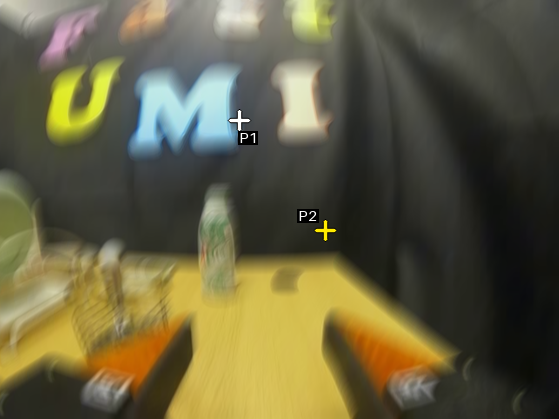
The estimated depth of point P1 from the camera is 780 mm.
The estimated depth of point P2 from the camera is 792 mm.
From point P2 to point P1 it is 457 mm.
